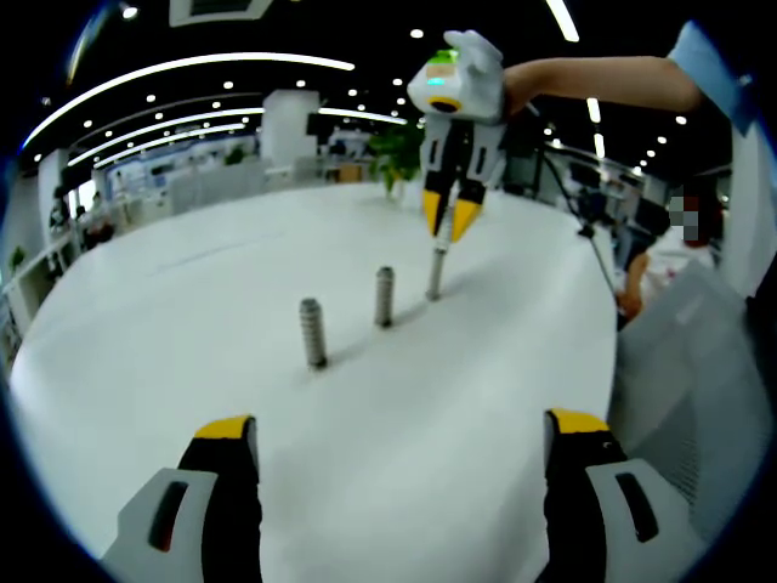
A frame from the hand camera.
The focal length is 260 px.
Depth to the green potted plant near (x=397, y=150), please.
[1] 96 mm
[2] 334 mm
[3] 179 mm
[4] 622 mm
4
